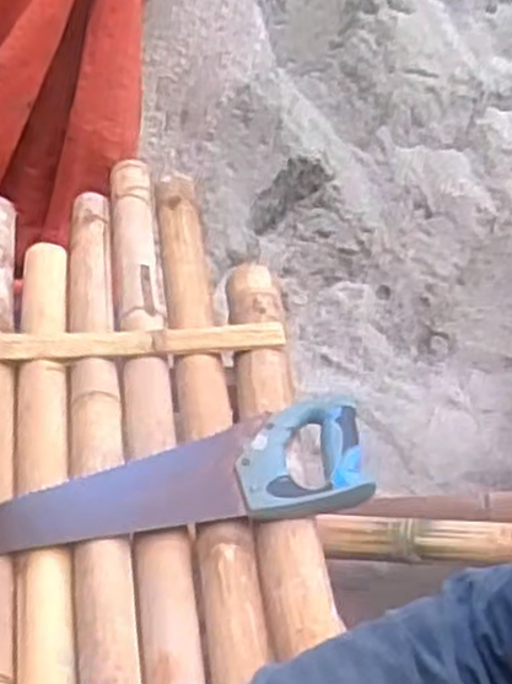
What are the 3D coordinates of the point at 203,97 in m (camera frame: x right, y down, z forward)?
(-0.115, -0.521, 2.053)

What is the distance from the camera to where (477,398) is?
6.804 feet

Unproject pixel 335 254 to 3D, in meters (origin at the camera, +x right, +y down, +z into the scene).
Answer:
(0.189, -0.204, 2.249)

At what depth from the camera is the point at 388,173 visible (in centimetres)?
233.0

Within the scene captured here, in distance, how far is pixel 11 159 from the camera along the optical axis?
146.8cm

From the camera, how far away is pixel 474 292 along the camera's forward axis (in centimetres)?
228.3

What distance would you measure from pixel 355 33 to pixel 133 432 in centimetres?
159.5

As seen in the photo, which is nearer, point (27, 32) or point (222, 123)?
point (27, 32)

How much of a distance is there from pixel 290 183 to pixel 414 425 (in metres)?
0.629

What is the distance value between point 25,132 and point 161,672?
0.961 meters

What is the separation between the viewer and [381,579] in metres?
1.634

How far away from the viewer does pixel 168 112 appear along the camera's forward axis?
2.070 m

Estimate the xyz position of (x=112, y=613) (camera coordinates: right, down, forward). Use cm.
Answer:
(-12.3, 23.3, 76.9)

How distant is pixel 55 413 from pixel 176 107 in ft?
4.197

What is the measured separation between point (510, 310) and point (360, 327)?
37.9cm

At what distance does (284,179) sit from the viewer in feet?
7.078

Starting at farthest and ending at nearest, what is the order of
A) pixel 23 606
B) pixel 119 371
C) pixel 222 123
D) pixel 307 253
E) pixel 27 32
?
pixel 307 253
pixel 222 123
pixel 27 32
pixel 119 371
pixel 23 606

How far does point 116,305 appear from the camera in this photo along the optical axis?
1.091 m

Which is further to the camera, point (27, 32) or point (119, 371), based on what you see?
point (27, 32)

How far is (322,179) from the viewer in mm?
2231

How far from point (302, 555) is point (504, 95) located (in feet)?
6.563

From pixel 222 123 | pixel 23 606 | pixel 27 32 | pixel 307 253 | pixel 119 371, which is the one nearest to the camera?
pixel 23 606

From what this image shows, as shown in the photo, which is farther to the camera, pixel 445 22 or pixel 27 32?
pixel 445 22
